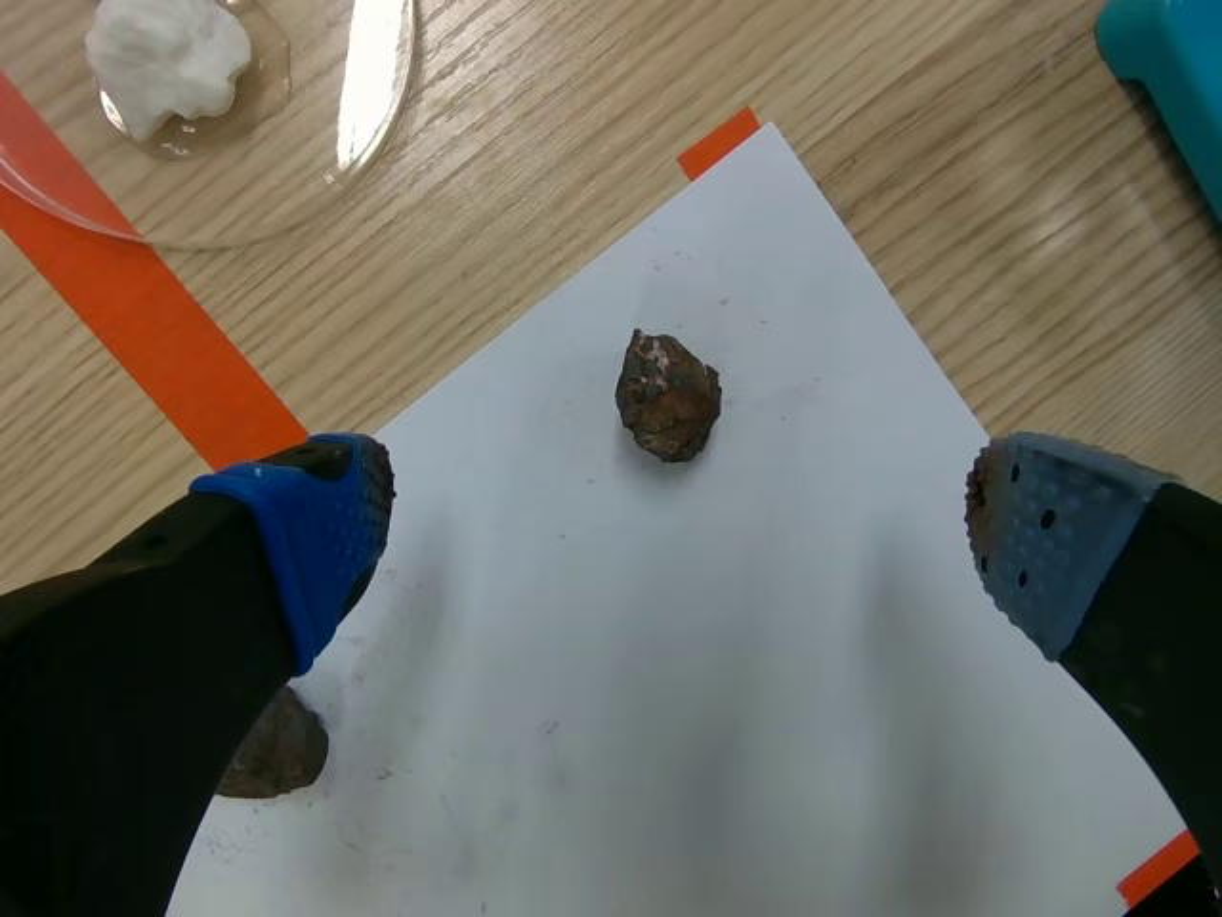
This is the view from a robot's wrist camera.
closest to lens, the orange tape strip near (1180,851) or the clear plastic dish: the clear plastic dish
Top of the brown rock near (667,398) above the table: 2.1 cm
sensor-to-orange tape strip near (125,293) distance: 14.7 cm
